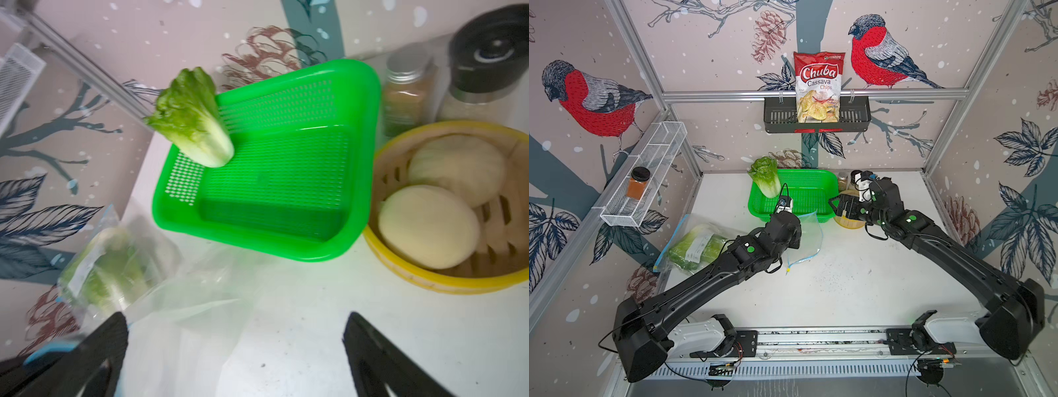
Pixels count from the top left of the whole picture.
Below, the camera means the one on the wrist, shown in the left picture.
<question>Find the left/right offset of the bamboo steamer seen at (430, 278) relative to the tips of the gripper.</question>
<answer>0.183 meters to the right</answer>
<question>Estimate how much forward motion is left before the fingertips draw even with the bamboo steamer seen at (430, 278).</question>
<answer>around 0.093 meters</answer>
